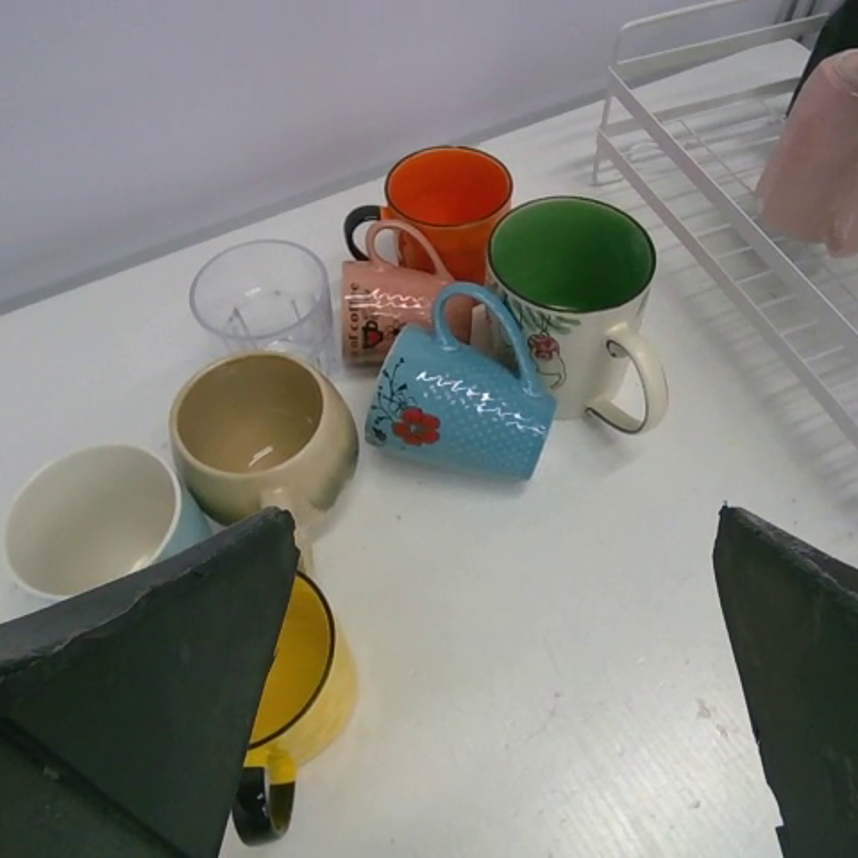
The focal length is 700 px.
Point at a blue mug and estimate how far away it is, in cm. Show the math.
Pixel: (447, 406)
Opposite edges: (445, 467), (495, 298)
Size in pixels = sqrt((495 - 445)^2 + (467 - 298)^2) = 176 px
Real size ≈ 10.4 cm
Depth = focal length * real size / size in pixels = 700 * 10.4 / 176 = 41.4 cm
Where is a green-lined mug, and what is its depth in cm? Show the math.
Pixel: (571, 267)
Opposite edges: (566, 197), (585, 413)
Size in pixels = sqrt((585 - 566)^2 + (413 - 197)^2) = 217 px
Real size ≈ 14.1 cm
Depth = focal length * real size / size in pixels = 700 * 14.1 / 217 = 45.5 cm
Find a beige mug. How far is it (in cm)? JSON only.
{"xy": [265, 437], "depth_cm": 43.1}
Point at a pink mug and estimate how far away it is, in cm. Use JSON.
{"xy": [814, 195], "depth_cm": 49.3}
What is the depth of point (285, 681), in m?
0.382
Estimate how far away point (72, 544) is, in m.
0.337
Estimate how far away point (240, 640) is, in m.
0.118
